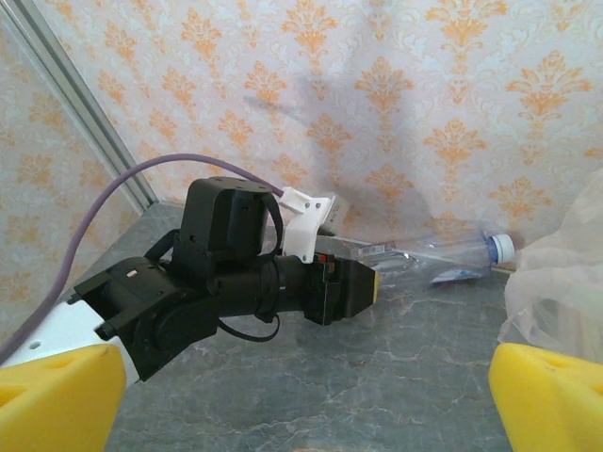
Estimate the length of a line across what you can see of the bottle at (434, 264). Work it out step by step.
Physical span ≈ 5.6 cm
Endpoints: (430, 236), (437, 283)
Apparent span = √((437 − 430)² + (283 − 236)²) = 48 px
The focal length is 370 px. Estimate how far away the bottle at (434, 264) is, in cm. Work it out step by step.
Distance from the camera = focal length × physical span ÷ apparent span = 370 × 5.6 ÷ 48 = 43.2 cm
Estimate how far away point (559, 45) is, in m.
0.28
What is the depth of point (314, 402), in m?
0.38
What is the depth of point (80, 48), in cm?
53.2
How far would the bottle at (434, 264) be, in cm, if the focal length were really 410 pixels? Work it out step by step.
Distance from the camera = focal length × physical span ÷ apparent span = 410 × 5.6 ÷ 48 = 47.8 cm
